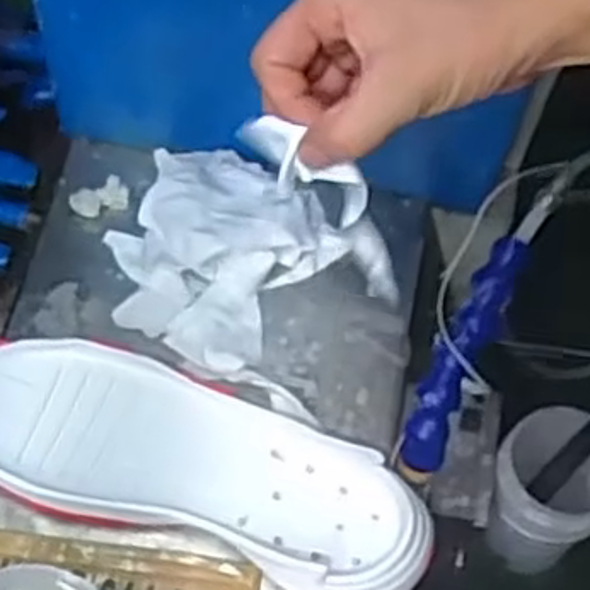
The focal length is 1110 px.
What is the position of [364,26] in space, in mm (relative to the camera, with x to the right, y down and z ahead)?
(28, -108, 448)

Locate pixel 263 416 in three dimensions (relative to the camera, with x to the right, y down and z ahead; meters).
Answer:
(-0.018, 0.068, 0.621)

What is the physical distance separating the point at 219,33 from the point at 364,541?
0.292 metres

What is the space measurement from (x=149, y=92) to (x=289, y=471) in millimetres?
251

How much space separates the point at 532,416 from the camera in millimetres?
718

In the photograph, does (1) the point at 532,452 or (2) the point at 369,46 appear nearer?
(2) the point at 369,46

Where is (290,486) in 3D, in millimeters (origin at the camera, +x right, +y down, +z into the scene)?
(-3, 105, 612)

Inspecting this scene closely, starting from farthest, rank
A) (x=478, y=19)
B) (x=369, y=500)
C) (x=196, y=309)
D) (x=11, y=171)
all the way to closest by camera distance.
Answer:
(x=11, y=171) → (x=196, y=309) → (x=369, y=500) → (x=478, y=19)

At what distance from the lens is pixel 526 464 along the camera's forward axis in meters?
0.725

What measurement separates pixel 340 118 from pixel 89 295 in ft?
0.926

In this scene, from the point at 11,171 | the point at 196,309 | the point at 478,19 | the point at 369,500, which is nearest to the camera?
the point at 478,19

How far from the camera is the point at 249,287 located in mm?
687

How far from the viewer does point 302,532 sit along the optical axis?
59.9cm

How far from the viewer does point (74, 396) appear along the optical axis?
0.625m

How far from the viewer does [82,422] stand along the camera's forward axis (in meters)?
0.621

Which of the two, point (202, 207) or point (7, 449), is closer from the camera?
point (7, 449)

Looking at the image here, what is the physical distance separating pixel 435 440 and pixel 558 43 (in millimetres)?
242

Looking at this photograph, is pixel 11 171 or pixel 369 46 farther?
pixel 11 171

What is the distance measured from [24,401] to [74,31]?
217mm

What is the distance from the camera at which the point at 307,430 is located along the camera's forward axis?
61.2 cm

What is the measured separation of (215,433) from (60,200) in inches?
7.85

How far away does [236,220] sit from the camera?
67.8 cm

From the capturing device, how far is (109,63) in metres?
0.666
